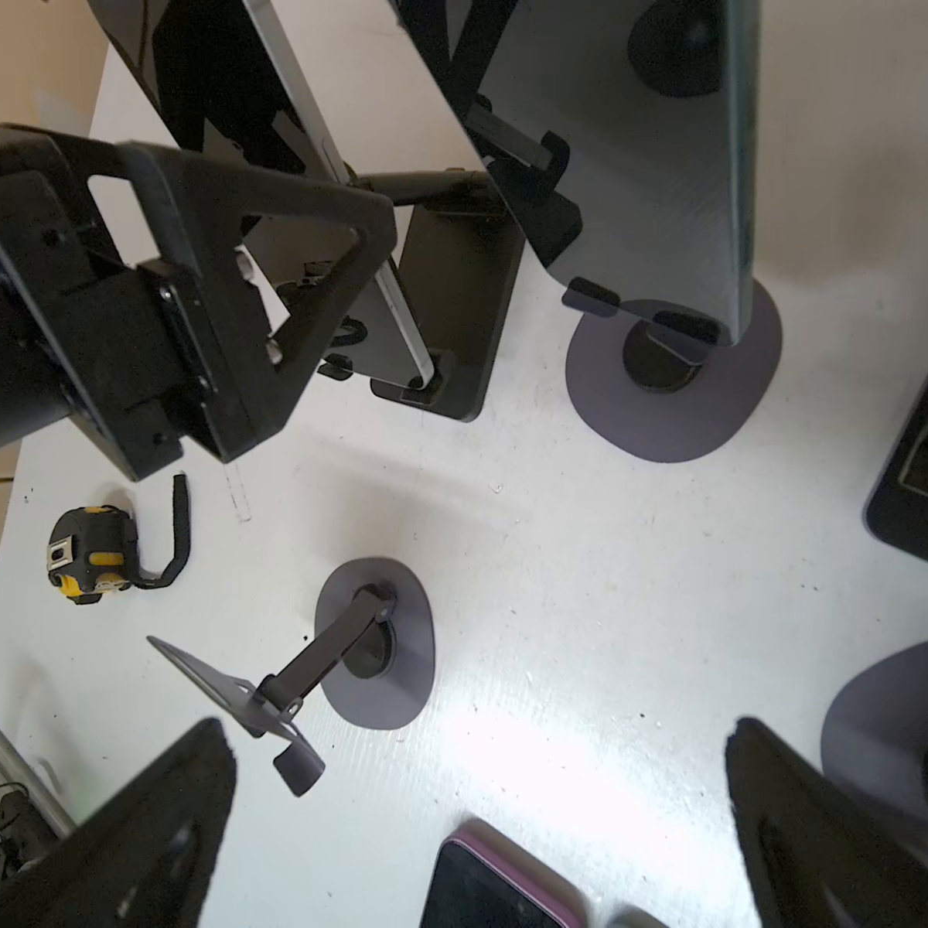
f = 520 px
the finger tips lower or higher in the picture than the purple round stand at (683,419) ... lower
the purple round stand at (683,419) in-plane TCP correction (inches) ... right 3.4, up 0.1
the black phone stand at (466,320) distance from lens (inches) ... 10.4
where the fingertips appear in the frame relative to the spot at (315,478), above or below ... below
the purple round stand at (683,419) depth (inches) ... 8.4
